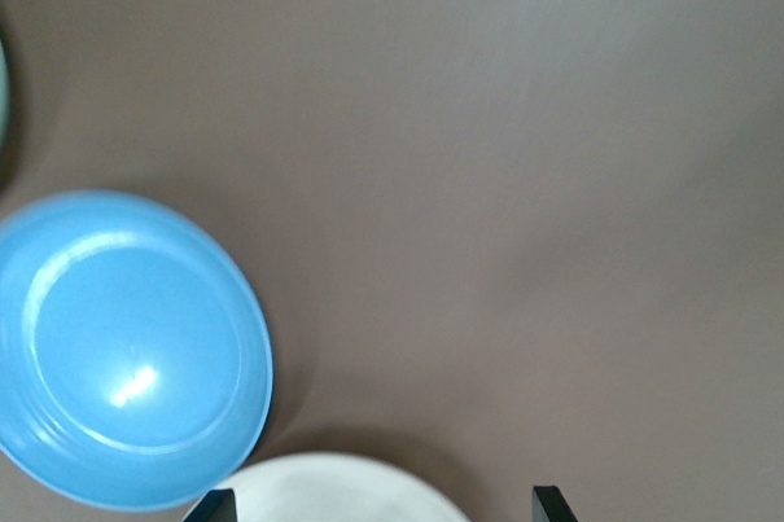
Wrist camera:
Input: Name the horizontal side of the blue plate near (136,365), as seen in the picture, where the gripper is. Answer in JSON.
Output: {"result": "right"}
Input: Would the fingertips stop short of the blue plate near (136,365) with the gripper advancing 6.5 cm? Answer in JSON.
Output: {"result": true}
